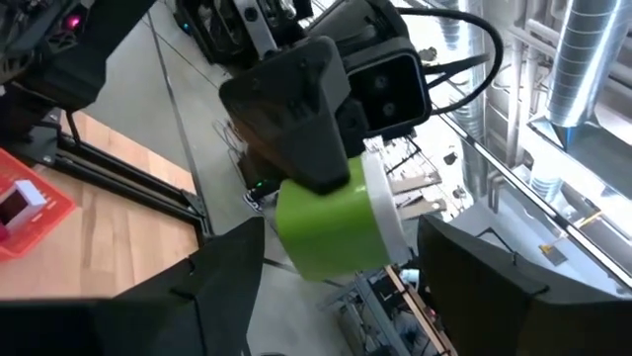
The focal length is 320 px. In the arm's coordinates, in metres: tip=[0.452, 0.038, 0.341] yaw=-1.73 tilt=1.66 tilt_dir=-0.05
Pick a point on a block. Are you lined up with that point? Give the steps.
Block: pixel (331, 223)
Where the gripper would land if lowered straight down: (320, 249)
Offset right in the image ≈ -0.008 m, after correcting for the viewing angle (in raw pixels, the point is right of the landing spot)
Offset up in the image ≈ -0.008 m, after correcting for the viewing angle (in raw pixels, the point is above the landing spot)
Image right, in the arm's axes = (cos(yaw), sin(yaw)) = (cos(-1.73), sin(-1.73)) = (-0.159, -0.987)
Image up, in the arm's axes = (-sin(yaw), cos(yaw)) = (0.987, -0.159)
Move = offset right × image right + offset up × image up = -0.008 × (-0.159, -0.987) + (-0.008) × (0.987, -0.159) = (-0.007, 0.009) m
New position = tip + move = (0.452, 0.038) + (-0.007, 0.009) = (0.445, 0.047) m
Distance to move = √((-0.007)² + 0.009²) = 0.011 m
Lined up (within 0.02 m)? 0.011 < 0.02, so yes
